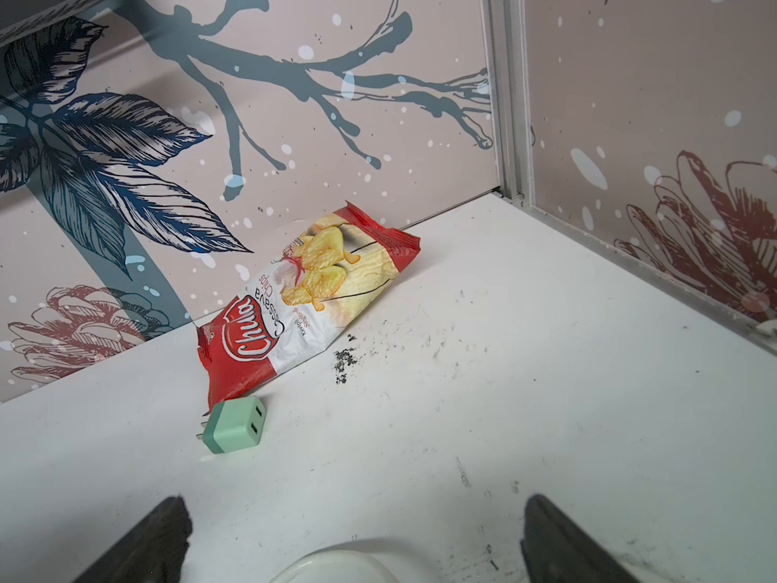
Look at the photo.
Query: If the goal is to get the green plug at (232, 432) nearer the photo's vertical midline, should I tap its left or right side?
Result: Left
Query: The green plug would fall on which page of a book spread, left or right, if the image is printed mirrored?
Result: Right
